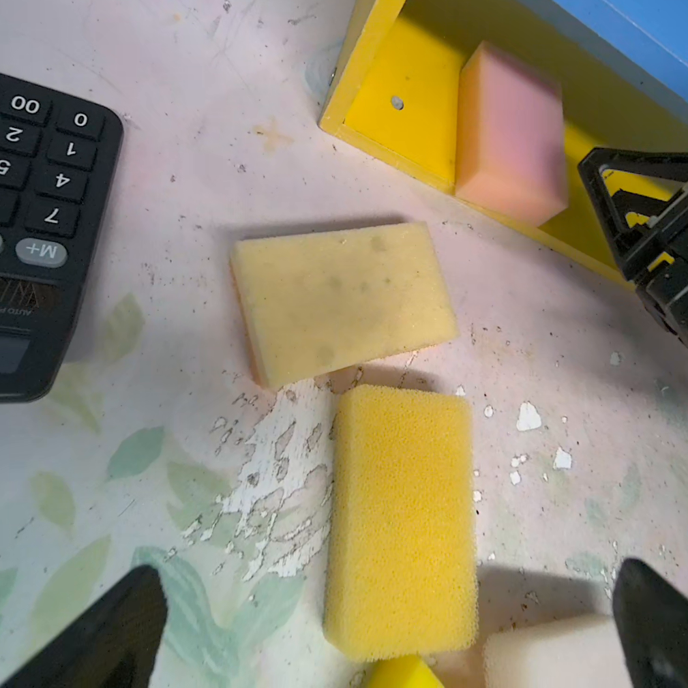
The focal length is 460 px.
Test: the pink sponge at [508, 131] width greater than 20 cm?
no
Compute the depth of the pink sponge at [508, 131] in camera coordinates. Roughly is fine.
about 30 cm
